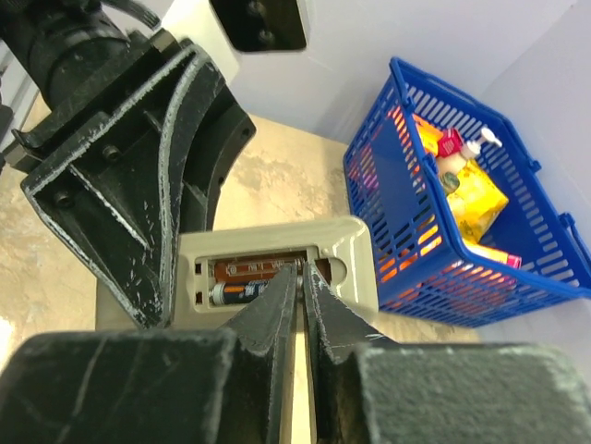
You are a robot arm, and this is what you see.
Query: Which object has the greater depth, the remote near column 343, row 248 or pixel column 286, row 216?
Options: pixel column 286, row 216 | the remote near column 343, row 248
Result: pixel column 286, row 216
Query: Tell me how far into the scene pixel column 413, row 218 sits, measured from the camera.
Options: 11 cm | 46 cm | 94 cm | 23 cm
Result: 46 cm
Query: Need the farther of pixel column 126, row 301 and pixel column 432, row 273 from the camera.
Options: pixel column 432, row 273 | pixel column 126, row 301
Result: pixel column 432, row 273
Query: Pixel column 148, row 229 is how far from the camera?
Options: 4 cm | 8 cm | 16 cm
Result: 16 cm
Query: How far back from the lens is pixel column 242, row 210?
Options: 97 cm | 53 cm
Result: 53 cm
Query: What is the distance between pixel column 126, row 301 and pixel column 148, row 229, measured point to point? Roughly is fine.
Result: 3 cm
